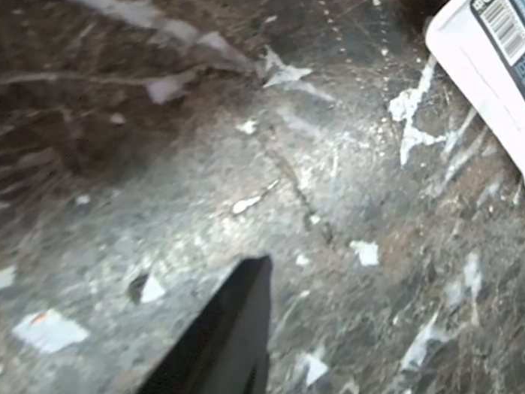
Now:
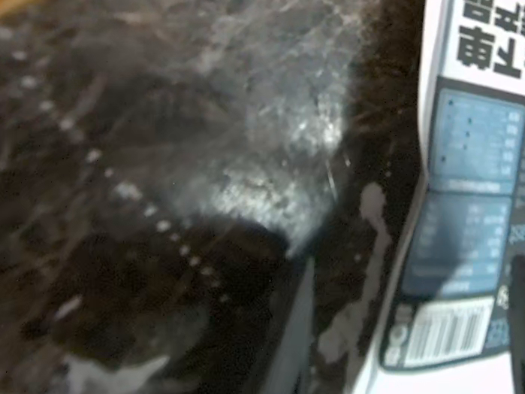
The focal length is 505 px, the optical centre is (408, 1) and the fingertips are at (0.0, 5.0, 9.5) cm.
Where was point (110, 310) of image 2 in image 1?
[288, 30]
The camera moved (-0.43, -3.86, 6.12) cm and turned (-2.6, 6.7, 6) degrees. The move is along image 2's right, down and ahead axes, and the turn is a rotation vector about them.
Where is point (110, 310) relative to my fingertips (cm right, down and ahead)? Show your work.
In image 1: (288, 30)
Lens distortion: small
With the camera's turn undone = (288, 30) rotated by (2.6, -6.7, -6) degrees = (227, 24)
Shift in y = 24 − 310 = -286 px
Pixels from centre = 24 − 1 = 23 px
Depth = (focal length × move down − pixels from centre × move ahead) ÷ shift = (505 × (-3.86) − 23 × 6.12) ÷ (-286) = (-1949.3 − 140.76) ÷ (-286) = -2090.06 ÷ (-286) = 7.3 cm
Right of the camera ≈ -4.3 cm
Down from the camera ≈ 4.2 cm
Offset = (right, down, depth) − fingertips = (-4.3, 4.2, 7.3) − (0.0, 5.0, 9.5) = (-4.3, -0.8, -2.2) cm
If I closed now, would that point be between the fingertips? maybe
